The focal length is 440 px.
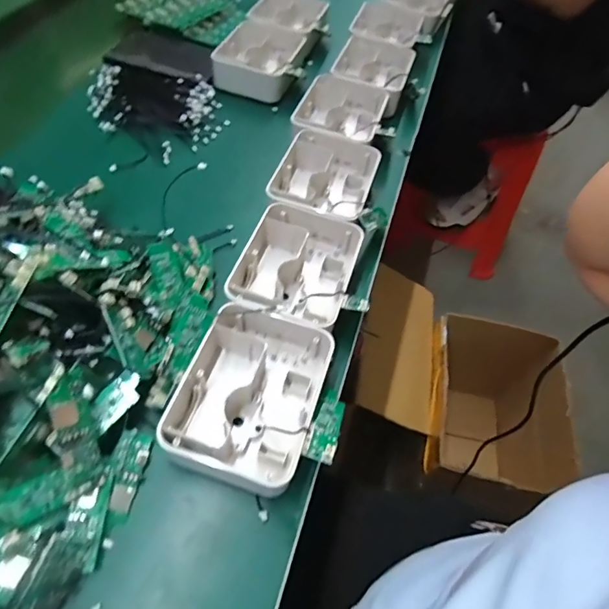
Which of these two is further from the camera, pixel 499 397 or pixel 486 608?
pixel 499 397

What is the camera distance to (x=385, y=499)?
0.568 metres

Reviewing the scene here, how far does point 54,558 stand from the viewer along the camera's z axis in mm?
271

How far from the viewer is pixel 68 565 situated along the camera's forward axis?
0.903 feet

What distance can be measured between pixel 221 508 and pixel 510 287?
1.250m

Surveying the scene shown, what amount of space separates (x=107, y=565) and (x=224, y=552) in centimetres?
7.7

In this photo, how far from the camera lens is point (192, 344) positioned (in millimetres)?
351

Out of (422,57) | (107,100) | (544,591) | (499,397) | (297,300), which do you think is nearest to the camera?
(544,591)

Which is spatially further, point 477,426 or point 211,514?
point 477,426

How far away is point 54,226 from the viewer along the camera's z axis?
1.195ft

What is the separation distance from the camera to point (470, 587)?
26.8 centimetres

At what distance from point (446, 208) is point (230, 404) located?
1.036 meters

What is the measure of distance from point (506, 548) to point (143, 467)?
0.249 metres

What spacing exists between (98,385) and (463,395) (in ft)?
3.201

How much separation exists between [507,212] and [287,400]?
3.795 ft

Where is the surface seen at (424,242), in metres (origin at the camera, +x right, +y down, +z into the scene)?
(0.336, -0.174, 1.246)

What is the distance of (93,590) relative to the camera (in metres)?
0.286

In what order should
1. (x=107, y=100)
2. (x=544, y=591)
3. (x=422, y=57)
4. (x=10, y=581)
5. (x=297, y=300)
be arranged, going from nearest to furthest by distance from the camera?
(x=544, y=591), (x=10, y=581), (x=297, y=300), (x=107, y=100), (x=422, y=57)

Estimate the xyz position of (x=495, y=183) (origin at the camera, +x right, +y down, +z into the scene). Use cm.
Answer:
(52.6, -33.2, 121.9)

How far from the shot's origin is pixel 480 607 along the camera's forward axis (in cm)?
25.3

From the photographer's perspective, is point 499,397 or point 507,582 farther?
point 499,397

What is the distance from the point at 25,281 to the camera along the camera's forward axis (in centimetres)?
29.3

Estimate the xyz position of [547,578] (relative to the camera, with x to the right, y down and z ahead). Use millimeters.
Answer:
(130, 147, 237)
